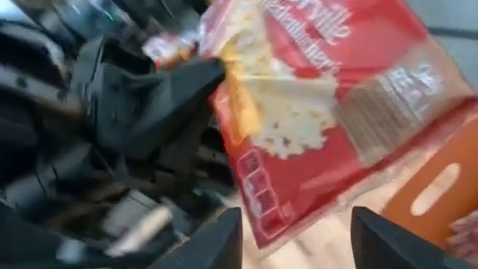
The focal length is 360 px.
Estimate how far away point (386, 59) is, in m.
0.129
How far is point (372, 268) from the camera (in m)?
0.090
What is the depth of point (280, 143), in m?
0.156
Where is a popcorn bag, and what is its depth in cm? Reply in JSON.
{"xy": [341, 91], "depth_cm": 13.9}
